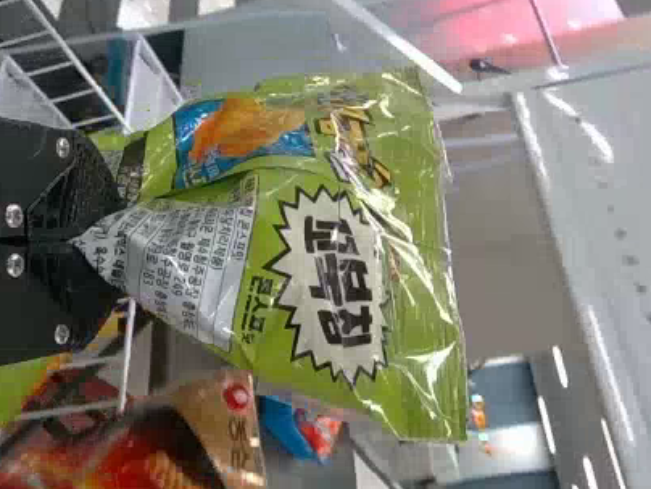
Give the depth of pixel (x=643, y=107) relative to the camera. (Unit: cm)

35.1 cm, roughly.

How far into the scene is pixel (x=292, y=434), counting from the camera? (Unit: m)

About 1.417 m.

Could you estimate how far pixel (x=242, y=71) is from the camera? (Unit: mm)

It's 2102 mm away.

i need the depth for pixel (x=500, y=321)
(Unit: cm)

About 187.0 cm from the camera.

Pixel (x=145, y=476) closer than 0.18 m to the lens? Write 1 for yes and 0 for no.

0

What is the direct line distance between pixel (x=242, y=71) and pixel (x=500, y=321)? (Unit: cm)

About 115.0 cm apart.

